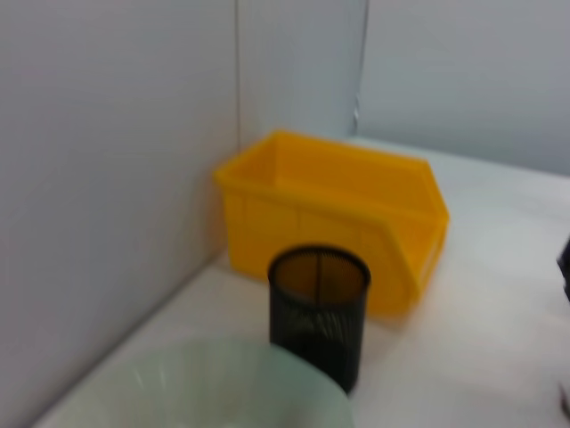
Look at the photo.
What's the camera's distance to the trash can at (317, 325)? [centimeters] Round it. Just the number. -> 41
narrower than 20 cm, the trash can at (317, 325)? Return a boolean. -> true
